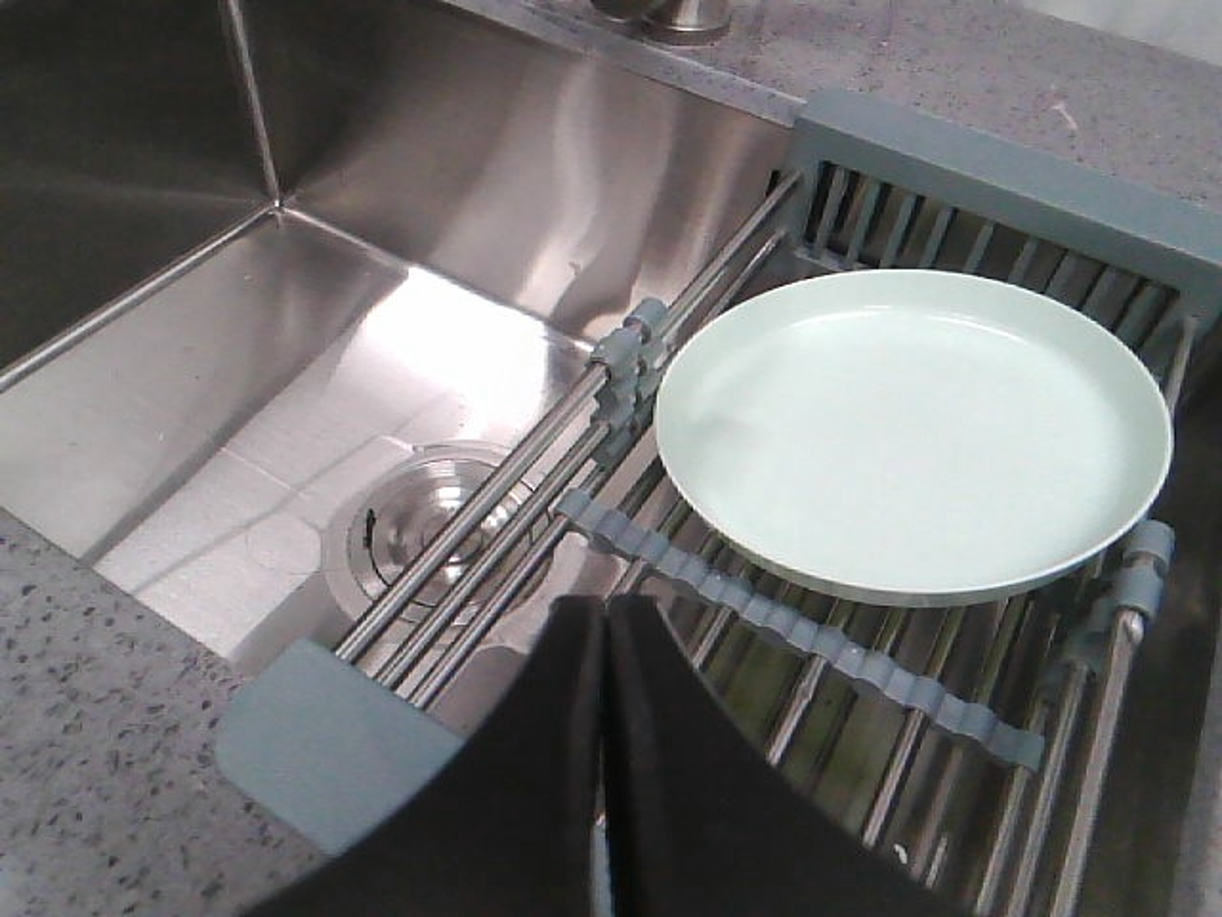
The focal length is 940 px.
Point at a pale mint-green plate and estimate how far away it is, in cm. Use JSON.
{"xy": [915, 426], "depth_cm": 35.6}
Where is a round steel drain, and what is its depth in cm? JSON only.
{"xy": [411, 526], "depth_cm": 48.7}
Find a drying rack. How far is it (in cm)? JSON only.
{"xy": [993, 161], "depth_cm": 38.3}
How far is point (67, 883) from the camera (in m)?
0.197
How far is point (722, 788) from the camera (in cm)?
7.5
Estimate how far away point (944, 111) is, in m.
0.450
